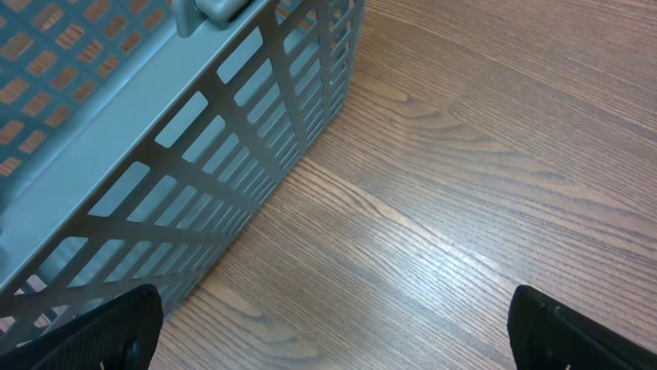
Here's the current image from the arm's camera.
Q1. Tell which is farther away: pixel (x=112, y=108) or pixel (x=260, y=284).
A1. pixel (x=260, y=284)

Q2. If I drew a straight line from pixel (x=329, y=35) to pixel (x=112, y=108), how long would it be? (Unit: centimetres) Number only.
A2. 14

Q3. Which is further off, pixel (x=329, y=35) or pixel (x=187, y=170)?
A3. pixel (x=329, y=35)

Q4. Give the depth of pixel (x=428, y=110) relative to the camera. (Unit: centimetres) Number only.
A4. 38

